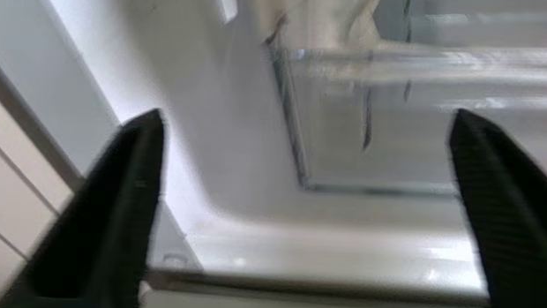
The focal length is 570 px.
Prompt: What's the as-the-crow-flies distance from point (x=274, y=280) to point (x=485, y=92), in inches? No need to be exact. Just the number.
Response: 5

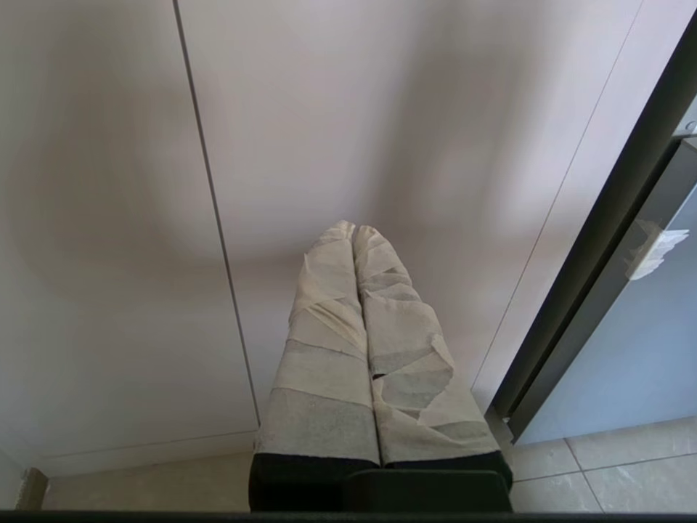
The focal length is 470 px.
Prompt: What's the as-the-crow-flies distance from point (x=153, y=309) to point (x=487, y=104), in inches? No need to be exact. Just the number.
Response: 21

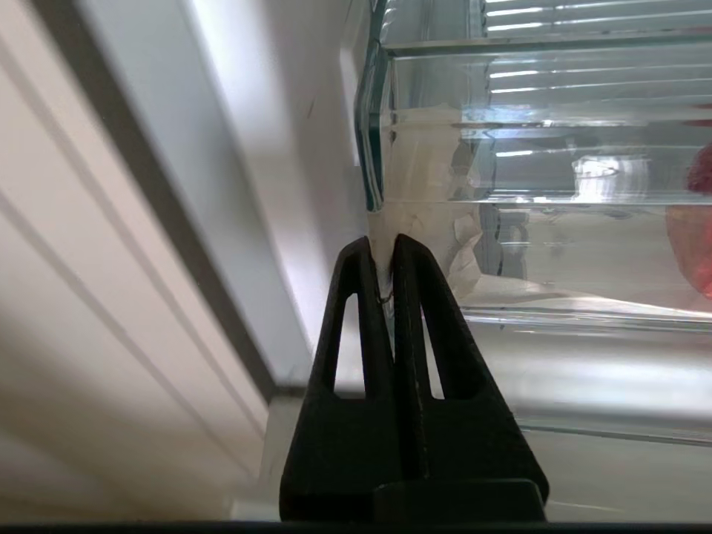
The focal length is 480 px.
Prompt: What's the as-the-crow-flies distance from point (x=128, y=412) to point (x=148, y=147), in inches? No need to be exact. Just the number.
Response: 15

